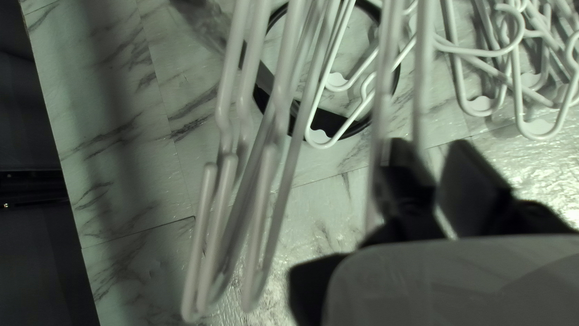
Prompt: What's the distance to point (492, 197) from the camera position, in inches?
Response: 4.9in

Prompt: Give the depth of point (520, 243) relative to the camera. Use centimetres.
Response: 8.4cm

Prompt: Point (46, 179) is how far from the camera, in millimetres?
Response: 541mm

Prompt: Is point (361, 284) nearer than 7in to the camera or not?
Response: yes

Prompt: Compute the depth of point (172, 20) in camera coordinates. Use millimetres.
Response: 421mm

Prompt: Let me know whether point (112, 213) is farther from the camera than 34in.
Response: no

